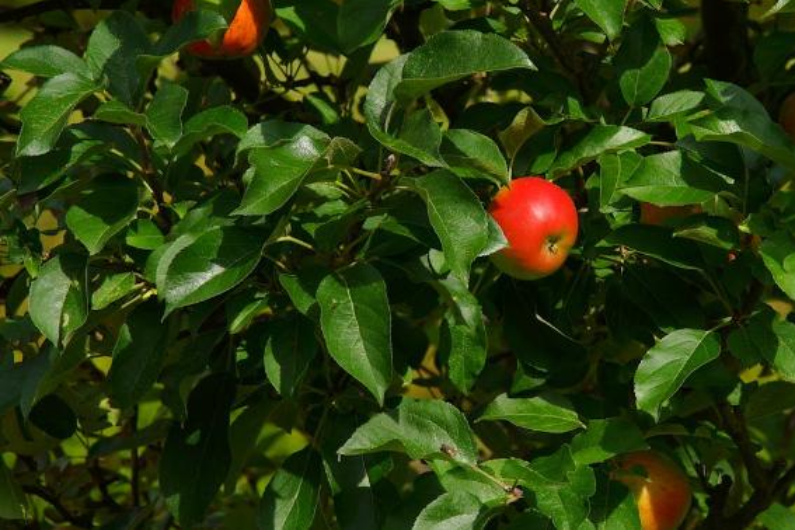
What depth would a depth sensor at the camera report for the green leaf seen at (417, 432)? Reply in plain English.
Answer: Estimated at 4.7ft.
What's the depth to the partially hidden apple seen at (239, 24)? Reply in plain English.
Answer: It's roughly 5.1ft from the lens.
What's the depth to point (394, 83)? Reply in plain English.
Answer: 4.6ft, roughly.
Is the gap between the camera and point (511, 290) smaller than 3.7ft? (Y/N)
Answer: N
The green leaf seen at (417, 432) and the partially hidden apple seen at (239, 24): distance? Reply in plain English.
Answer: About 1.1ft.
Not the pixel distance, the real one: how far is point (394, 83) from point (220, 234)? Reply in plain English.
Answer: About 0.5ft.
